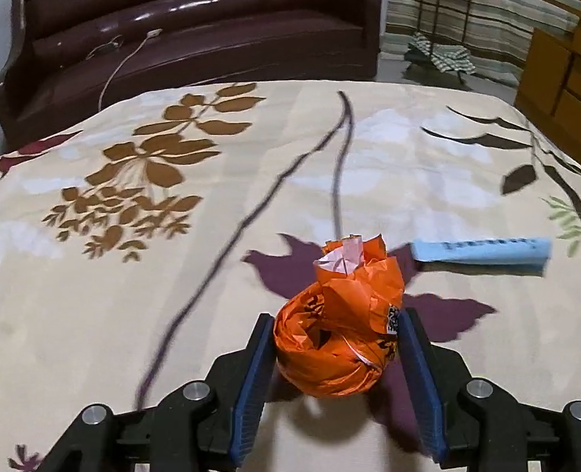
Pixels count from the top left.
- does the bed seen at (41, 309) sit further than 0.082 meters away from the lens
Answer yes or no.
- yes
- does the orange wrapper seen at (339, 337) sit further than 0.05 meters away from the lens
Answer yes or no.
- yes
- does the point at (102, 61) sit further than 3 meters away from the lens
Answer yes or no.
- no
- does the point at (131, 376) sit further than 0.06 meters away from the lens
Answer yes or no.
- yes
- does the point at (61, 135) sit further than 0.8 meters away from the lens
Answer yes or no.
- no
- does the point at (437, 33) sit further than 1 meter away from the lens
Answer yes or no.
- yes
